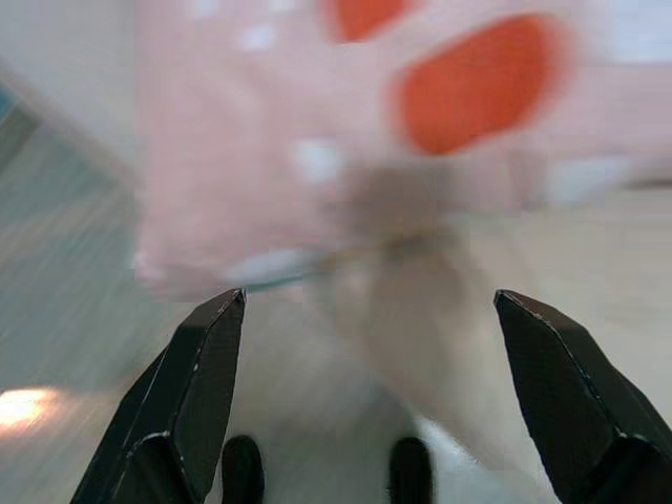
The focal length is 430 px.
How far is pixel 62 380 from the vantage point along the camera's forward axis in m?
0.848

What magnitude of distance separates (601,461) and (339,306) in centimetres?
29.4

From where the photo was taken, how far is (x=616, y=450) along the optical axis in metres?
0.067

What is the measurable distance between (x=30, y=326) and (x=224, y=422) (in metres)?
0.991

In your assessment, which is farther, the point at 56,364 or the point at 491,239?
the point at 56,364

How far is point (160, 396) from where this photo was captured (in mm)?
72

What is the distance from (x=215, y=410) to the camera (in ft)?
0.285

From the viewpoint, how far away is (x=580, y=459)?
76 millimetres

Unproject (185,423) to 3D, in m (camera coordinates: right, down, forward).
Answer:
(-0.024, 0.028, 0.069)

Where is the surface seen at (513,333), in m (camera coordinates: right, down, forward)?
(0.042, 0.020, 0.099)

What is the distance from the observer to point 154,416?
0.070 metres

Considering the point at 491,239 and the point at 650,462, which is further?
the point at 491,239

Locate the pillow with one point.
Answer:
[345,158]

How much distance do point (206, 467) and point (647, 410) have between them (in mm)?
79

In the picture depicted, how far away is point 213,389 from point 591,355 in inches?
2.82

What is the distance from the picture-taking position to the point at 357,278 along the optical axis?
29.4 cm

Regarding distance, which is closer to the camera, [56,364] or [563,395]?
[563,395]

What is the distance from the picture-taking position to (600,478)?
70 millimetres
